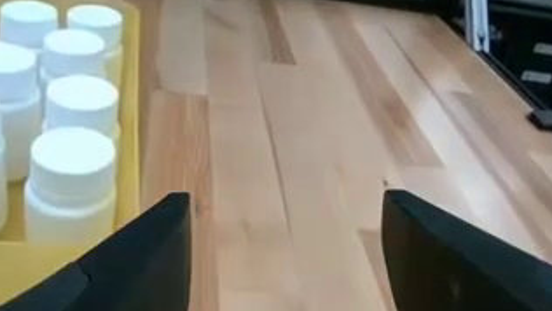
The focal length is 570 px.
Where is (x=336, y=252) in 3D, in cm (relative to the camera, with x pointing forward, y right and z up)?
(32.9, 3.4, -5.5)

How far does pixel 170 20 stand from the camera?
0.562 metres

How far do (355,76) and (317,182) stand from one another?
0.625ft

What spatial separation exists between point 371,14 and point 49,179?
0.555m

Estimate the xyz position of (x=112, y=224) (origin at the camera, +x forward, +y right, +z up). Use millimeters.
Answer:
(248, -72, -30)

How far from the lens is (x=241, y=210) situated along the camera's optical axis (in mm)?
342

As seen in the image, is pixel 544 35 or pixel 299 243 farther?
pixel 544 35

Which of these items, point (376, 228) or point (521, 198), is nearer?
point (376, 228)

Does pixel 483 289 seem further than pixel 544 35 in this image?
No

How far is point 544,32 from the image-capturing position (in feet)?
2.628

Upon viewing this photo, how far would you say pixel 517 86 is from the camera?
1.973ft

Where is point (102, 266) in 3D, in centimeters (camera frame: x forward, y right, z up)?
(7.2, -2.2, -1.4)

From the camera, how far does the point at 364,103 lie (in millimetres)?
494

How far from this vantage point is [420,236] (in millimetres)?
89

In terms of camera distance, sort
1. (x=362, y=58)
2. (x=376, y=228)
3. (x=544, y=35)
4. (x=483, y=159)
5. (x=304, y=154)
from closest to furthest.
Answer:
(x=376, y=228) < (x=304, y=154) < (x=483, y=159) < (x=362, y=58) < (x=544, y=35)

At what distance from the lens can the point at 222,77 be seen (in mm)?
481

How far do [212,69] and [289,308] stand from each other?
0.855 ft

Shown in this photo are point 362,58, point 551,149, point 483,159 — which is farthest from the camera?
point 362,58

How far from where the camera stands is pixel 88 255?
76mm

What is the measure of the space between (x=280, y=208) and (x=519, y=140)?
0.254m

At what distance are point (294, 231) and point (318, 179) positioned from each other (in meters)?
0.060

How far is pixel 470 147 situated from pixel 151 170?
10.32 inches

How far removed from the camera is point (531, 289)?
0.069 m
